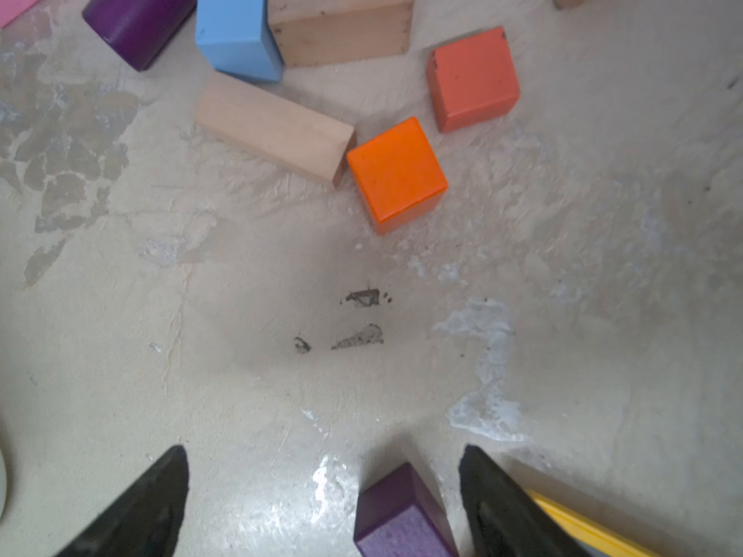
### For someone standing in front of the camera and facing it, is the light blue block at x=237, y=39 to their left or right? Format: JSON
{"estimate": "right"}

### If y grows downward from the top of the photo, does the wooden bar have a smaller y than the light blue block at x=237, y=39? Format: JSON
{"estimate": "no"}

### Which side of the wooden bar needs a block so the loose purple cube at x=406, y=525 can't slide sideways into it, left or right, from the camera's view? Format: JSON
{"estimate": "right"}

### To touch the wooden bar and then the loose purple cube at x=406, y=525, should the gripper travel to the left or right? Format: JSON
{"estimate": "right"}

